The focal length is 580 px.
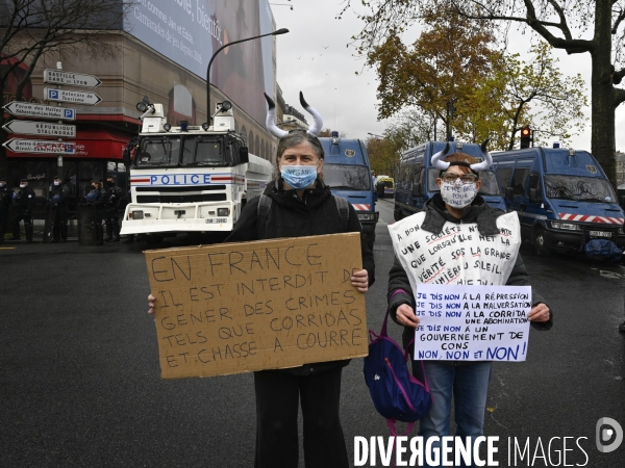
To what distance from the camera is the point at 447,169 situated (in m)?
2.97

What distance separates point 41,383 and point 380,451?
2.94m

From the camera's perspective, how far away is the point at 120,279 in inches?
396

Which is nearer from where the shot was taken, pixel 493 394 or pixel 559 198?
pixel 493 394

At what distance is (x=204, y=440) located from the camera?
369 centimetres

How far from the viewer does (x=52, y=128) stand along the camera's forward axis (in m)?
16.4

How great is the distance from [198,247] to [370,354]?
1.00 metres

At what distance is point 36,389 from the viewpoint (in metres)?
4.62

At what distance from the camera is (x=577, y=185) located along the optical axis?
1401 centimetres

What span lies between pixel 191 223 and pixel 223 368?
35.5ft

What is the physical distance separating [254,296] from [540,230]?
12617 millimetres

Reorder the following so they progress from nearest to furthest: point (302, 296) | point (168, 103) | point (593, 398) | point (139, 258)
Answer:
point (302, 296) → point (593, 398) → point (139, 258) → point (168, 103)

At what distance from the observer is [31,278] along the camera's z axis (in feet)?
33.5

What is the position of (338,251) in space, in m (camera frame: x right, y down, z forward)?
(0.12, 0.08, 2.65)

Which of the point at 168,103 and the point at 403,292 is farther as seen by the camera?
the point at 168,103

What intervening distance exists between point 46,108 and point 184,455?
48.9ft

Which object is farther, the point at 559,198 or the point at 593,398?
the point at 559,198

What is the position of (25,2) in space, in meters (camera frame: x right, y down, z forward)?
(-9.22, -7.44, 18.48)

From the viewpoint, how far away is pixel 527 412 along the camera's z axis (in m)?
4.21

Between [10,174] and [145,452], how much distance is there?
23.0 m

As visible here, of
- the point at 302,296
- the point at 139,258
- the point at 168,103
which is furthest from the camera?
the point at 168,103

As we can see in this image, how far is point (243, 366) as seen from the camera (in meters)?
2.71

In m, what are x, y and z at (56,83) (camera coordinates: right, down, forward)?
(-7.06, -4.16, 15.90)
